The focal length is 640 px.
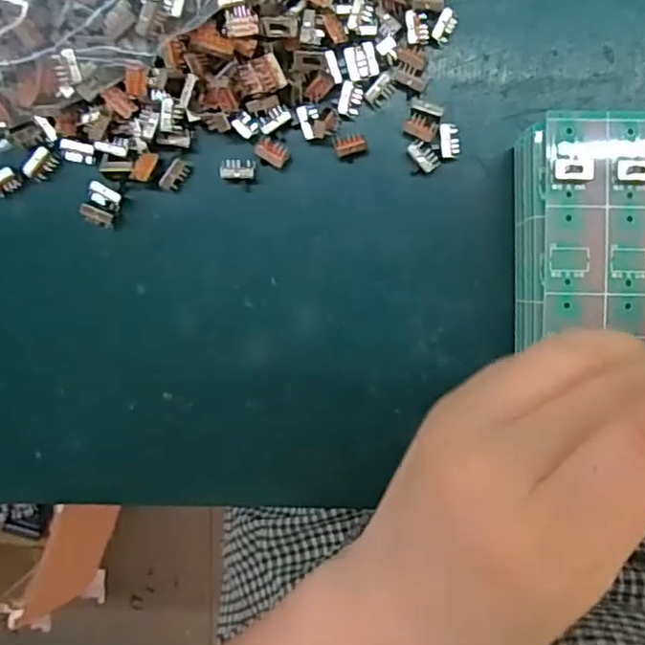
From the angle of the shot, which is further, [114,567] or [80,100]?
[114,567]

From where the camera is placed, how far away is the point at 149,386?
27.7cm

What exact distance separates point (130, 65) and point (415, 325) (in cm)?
14.8

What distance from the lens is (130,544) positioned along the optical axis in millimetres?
985

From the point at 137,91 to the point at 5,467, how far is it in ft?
0.533

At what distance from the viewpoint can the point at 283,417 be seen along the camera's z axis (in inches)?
10.74

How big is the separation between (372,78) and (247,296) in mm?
102

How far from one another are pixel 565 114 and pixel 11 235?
219 mm

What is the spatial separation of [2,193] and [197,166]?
0.255 ft

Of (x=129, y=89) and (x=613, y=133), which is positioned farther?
(x=129, y=89)

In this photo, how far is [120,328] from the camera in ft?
0.912

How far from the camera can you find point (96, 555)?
90.2 centimetres

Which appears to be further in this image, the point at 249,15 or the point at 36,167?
the point at 36,167

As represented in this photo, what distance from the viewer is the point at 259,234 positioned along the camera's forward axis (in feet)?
0.878

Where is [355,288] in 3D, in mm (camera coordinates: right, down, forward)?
(14, -15, 266)

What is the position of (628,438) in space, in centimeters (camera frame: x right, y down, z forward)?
(6.4, 2.4, 13.1)

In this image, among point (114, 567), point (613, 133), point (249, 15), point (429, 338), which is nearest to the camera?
point (613, 133)

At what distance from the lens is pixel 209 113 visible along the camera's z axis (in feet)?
0.816

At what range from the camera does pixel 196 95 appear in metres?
0.243

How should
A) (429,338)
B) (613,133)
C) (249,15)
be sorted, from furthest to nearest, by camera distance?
(429,338), (249,15), (613,133)

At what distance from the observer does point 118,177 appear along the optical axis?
0.874 feet

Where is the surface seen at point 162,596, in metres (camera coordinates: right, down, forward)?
(-0.239, 0.416, 1.062)

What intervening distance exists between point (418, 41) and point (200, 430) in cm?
18.1
